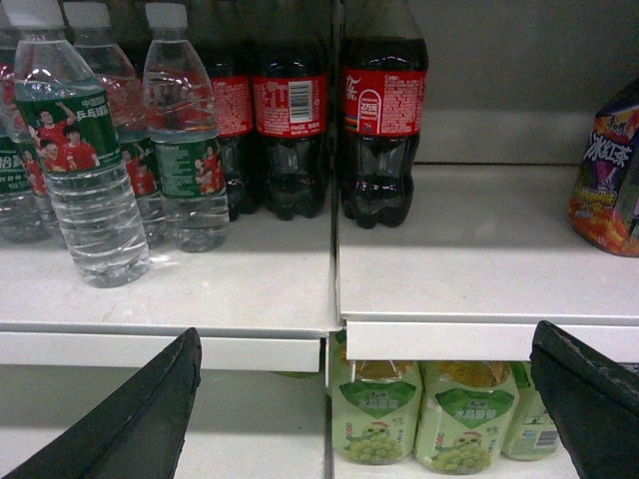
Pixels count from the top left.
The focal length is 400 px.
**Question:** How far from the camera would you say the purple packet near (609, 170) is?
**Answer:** About 37.6 centimeters.

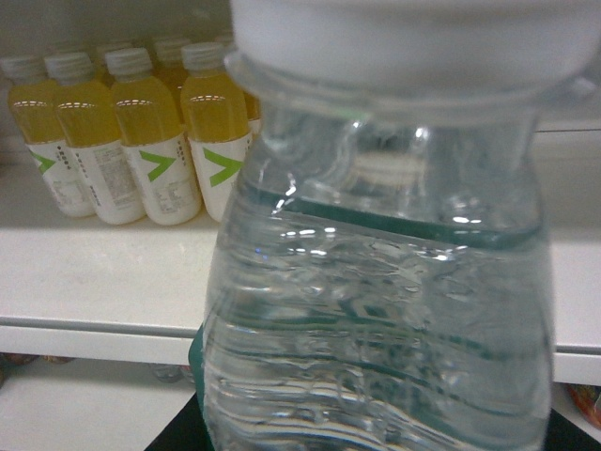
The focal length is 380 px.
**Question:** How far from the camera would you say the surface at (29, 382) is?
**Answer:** About 63.8 centimeters.

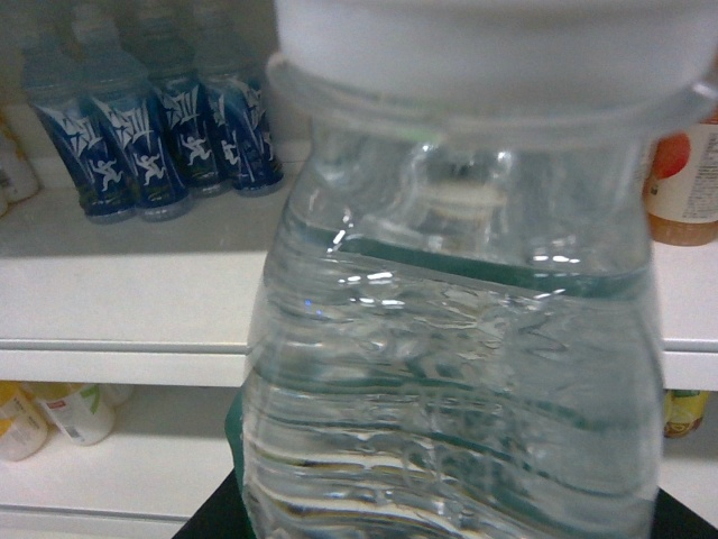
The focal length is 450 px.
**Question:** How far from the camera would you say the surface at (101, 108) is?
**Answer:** About 46.9 centimeters.

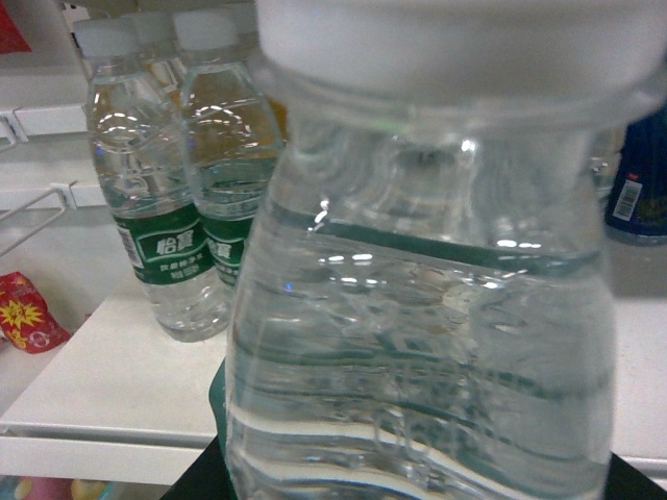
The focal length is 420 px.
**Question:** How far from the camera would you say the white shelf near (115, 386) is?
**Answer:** About 30.4 centimeters.

